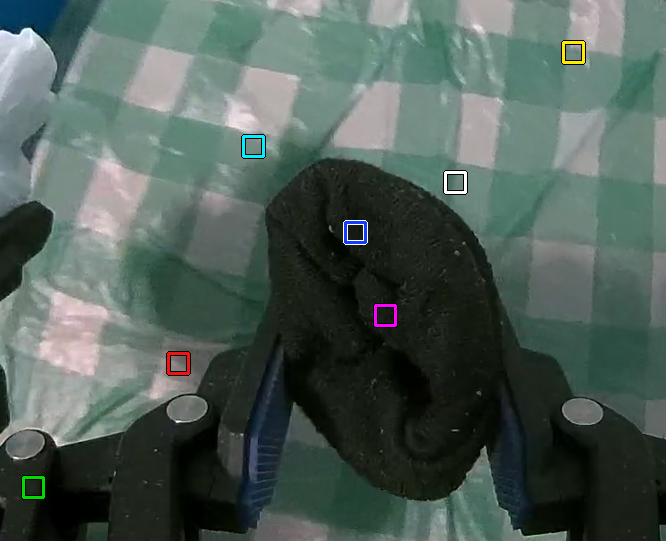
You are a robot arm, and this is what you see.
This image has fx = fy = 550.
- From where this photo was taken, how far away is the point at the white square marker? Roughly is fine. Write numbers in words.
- twenty-five centimetres
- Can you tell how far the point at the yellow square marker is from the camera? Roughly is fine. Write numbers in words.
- twenty-four centimetres
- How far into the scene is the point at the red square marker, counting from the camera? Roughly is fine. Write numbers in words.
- twenty-four centimetres
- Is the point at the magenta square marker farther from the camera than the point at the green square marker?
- yes
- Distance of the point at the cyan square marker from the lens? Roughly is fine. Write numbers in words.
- twenty-six centimetres
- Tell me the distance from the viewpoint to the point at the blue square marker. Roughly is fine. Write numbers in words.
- ten centimetres
